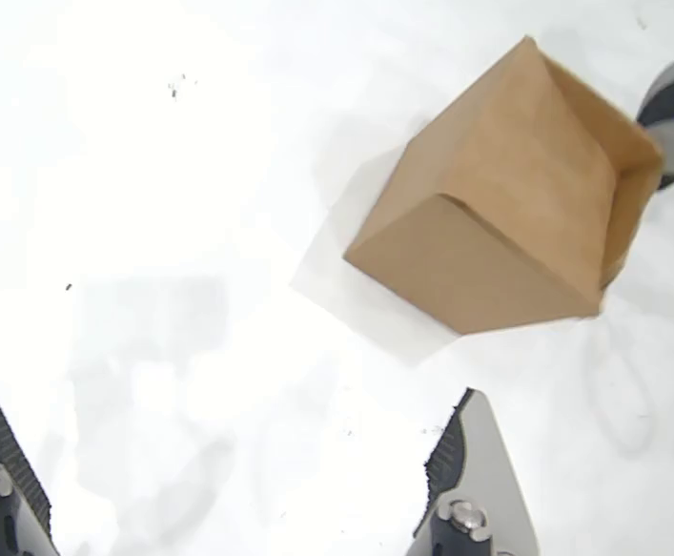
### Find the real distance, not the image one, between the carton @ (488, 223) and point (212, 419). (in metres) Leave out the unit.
0.138

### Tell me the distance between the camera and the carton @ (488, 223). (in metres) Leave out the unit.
0.185

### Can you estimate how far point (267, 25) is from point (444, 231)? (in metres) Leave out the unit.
0.154

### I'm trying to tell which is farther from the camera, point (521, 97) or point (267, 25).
point (267, 25)

